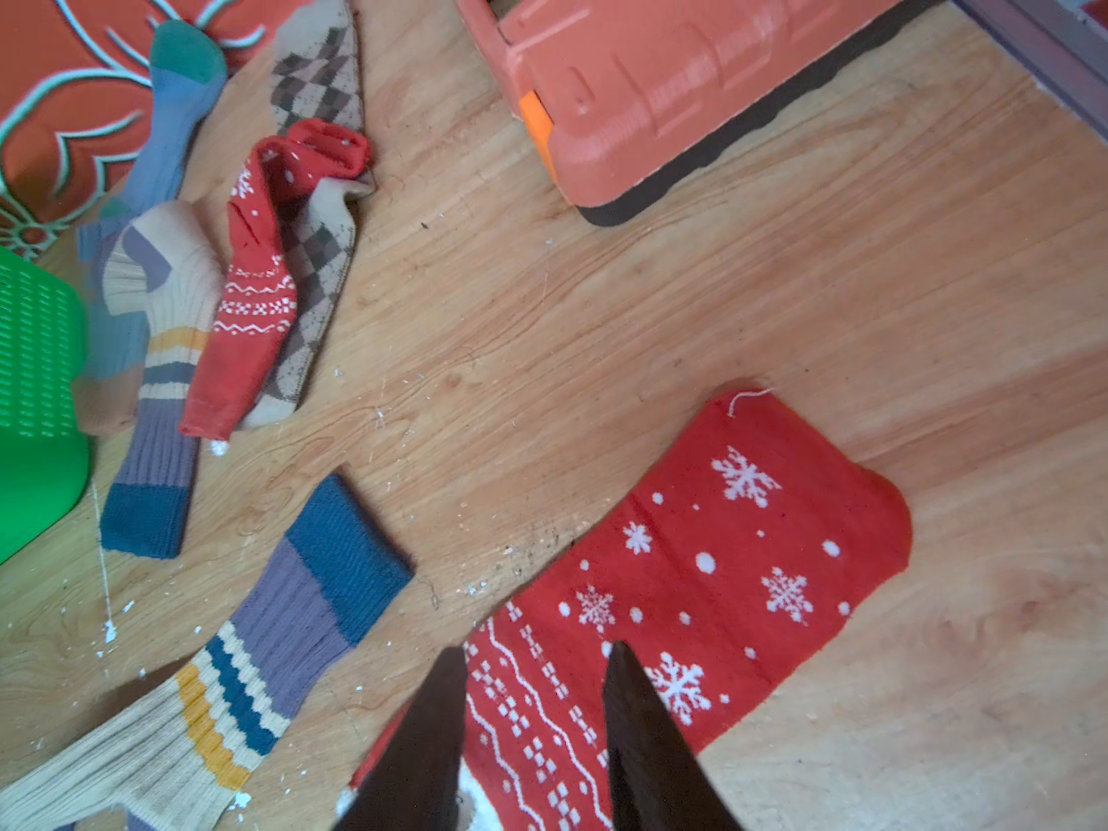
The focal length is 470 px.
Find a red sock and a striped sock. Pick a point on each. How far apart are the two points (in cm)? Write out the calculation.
Red sock: at (323, 151), depth ≈ 29.1 cm
Striped sock: at (161, 269), depth ≈ 33.4 cm
Offset in the image plane ≈ 14.8 cm
Depth offset = 33.4 - 29.1 = 4.3 cm
Distance = sqrt(offset in the image plane^2 + depth offset^2) = sqrt(14.8^2 + 4.3^2) = 15.4 cm
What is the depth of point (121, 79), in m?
0.401
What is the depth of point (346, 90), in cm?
32.3
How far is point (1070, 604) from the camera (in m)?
0.143
